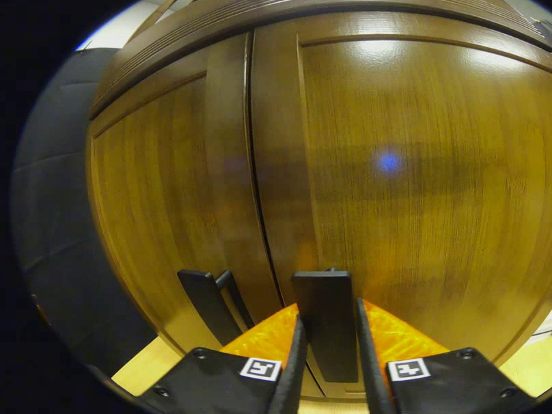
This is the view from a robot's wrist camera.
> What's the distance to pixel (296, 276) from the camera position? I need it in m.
0.108 m.
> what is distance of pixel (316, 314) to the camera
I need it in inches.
4.3 in.
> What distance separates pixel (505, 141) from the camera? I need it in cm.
6.8 cm.
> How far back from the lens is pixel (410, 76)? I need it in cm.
8.2 cm.
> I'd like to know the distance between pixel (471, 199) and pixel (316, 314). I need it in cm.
11.9 cm.
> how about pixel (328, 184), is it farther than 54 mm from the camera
Yes.
